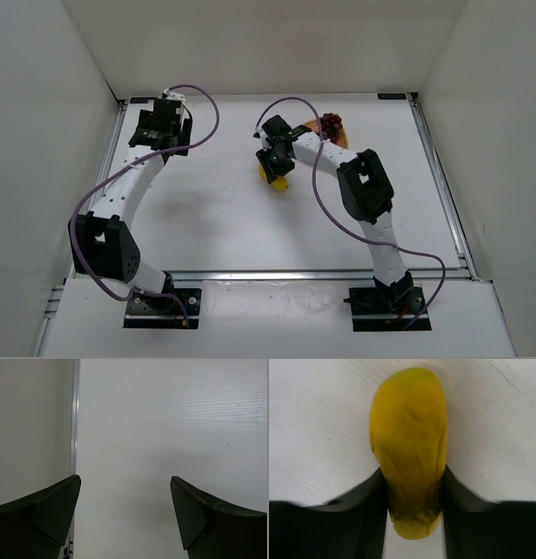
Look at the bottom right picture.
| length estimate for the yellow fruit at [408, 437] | 10.4 centimeters |
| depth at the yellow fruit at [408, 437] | 9.9 centimeters |
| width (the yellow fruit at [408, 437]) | 4.1 centimeters |
